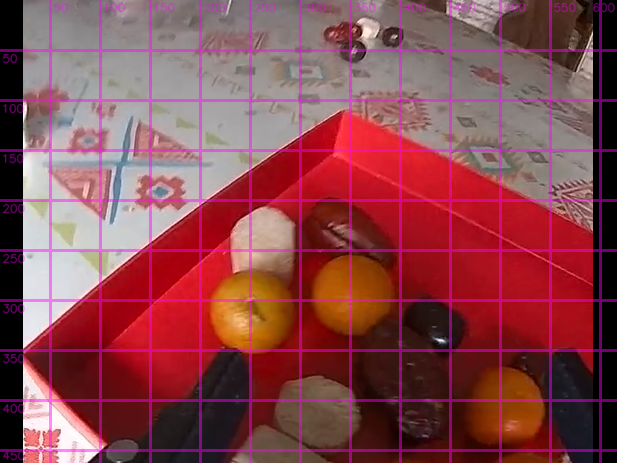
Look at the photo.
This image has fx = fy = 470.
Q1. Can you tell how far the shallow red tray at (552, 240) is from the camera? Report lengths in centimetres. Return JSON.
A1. {"estimate_cm": 25.2}

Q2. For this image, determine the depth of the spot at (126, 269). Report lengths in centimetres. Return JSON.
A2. {"estimate_cm": 17.5}

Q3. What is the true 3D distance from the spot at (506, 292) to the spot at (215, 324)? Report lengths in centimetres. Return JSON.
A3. {"estimate_cm": 15.7}

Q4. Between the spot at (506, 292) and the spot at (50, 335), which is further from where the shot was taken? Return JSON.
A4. {"estimate": "spot at (506, 292)"}

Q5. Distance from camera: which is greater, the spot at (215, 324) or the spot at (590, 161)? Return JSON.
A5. {"estimate": "spot at (590, 161)"}

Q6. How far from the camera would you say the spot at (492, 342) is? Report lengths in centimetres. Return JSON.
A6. {"estimate_cm": 21.1}

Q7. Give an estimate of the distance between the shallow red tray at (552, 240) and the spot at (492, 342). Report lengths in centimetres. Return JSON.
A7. {"estimate_cm": 8.6}

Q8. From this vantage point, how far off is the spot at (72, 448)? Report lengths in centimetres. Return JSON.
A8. {"estimate_cm": 14.9}

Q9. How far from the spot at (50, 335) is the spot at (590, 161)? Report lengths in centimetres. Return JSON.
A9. {"estimate_cm": 45.3}

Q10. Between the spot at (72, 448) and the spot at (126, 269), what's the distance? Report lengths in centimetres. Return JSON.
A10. {"estimate_cm": 7.4}

